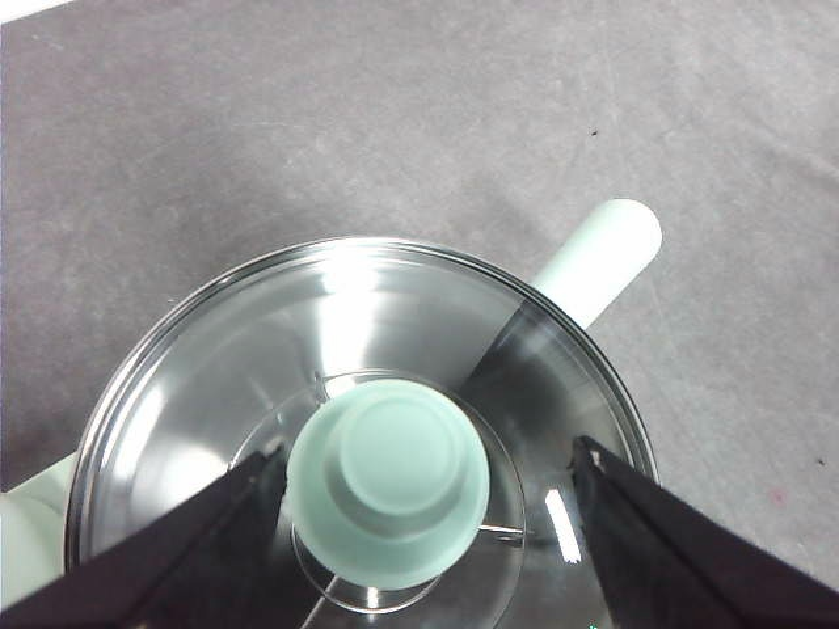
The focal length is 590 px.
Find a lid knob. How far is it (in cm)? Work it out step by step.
Pixel: (390, 481)
Edges: (388, 380), (388, 591)
Size in pixels = 591 - 380 = 211 px
True size: about 4.6 cm
Depth = focal length * true size / size in pixels = 590 * 4.6 / 211 = 12.9 cm
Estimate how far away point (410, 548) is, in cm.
12.9
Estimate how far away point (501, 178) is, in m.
0.399
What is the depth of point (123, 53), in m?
0.402
